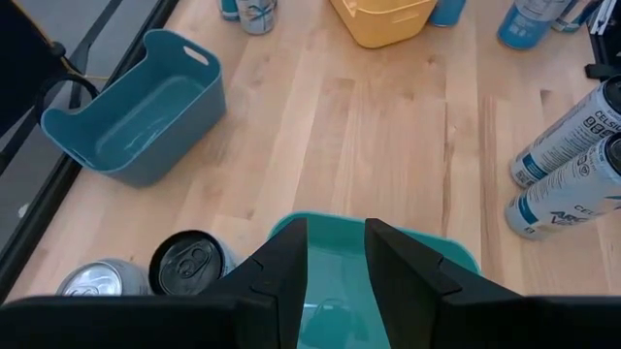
[request] Measured only along the gripper's pointing direction, how far away from the fingertips is the black-topped can at <192, 261>?
[reply] Around 3.8 inches.
[request] Homework: in the wrist camera image, how far above or below the gripper axis is the silver-topped can at <109, 276>?
[reply] Down 4.3 inches.
[request] what's the in-plane offset to the black-topped can at <192, 261> from the tool tip's line
[reply] Left 3.9 inches, down 3.1 inches.
[request] How far in the gripper's pointing direction does the silver-topped can at <109, 276> lie beyond the fingertips?
[reply] Around 4.6 inches.
[request] To grab the silver-topped can at <109, 276>, do I steer left or right?
[reply] Left.
[request] With respect to the gripper, is the silver can at <574, 197> located on the left or on the right?
[reply] Right.
